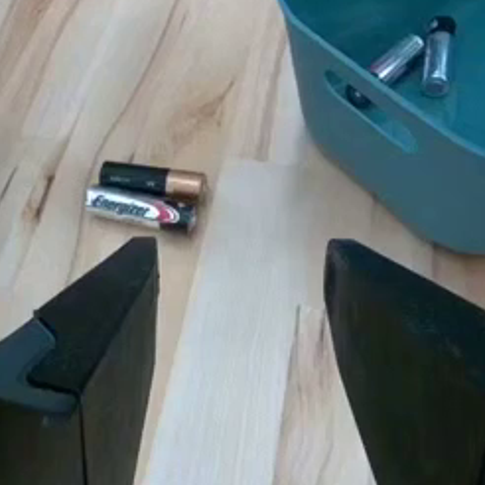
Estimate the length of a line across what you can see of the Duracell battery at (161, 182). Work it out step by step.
Physical size ~ 4.8 cm
Opposite edges: (99, 175), (203, 188)
Size in the image = sqrt((203 - 99)**2 + (188 - 175)**2) = 105 px
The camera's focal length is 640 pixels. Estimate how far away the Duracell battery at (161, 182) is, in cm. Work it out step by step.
Depth = focal length * physical size / size in the image = 640 * 4.8 / 105 = 29.3 cm
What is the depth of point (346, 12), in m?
0.304
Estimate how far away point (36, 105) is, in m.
0.341
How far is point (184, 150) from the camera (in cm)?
31.2
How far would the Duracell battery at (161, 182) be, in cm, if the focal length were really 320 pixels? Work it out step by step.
Depth = focal length * physical size / size in the image = 320 * 4.8 / 105 = 14.6 cm
